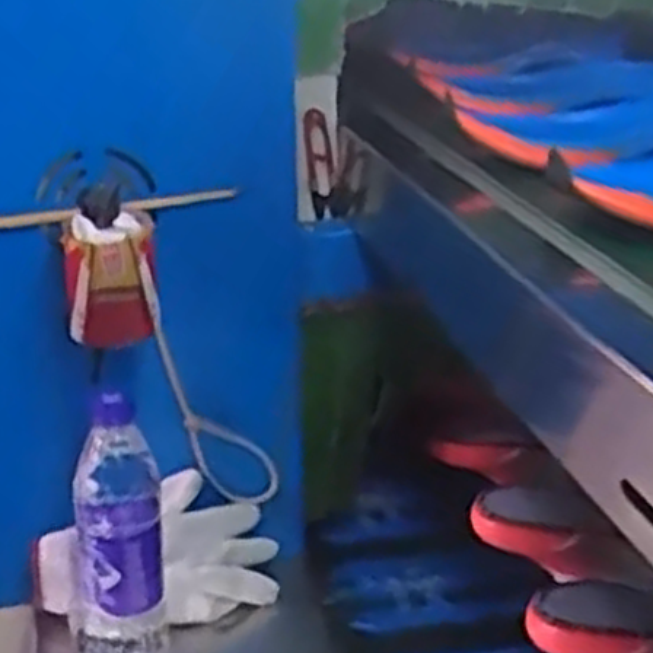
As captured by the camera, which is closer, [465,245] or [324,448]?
[465,245]

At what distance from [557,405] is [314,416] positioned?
0.518 m

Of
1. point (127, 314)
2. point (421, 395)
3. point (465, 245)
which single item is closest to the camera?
point (465, 245)

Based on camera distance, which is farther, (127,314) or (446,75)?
(446,75)

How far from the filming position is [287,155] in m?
0.886

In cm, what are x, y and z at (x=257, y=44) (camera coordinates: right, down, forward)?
(-5.6, -22.8, 87.1)

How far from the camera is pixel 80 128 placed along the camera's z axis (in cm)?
95.2

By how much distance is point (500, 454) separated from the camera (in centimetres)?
100.0

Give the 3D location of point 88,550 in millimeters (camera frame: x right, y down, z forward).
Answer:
(-173, 162, 794)

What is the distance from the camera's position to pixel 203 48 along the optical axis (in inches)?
35.34

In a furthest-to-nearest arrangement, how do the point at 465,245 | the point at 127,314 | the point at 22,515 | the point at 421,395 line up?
the point at 421,395 > the point at 22,515 > the point at 127,314 > the point at 465,245

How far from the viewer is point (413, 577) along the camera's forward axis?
990 millimetres

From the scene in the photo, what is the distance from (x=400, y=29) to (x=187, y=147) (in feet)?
0.693

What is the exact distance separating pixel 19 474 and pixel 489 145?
17.72 inches

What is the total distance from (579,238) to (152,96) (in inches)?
17.88

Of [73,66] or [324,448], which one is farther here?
[324,448]

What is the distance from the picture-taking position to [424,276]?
2.357ft

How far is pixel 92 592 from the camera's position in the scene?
0.805 meters

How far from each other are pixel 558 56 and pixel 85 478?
1.696 ft

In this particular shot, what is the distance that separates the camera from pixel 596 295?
553mm

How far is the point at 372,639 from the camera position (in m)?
0.933

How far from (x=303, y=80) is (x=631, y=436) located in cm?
48.0

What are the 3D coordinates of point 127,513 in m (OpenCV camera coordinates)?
(-0.146, 0.137, 0.802)
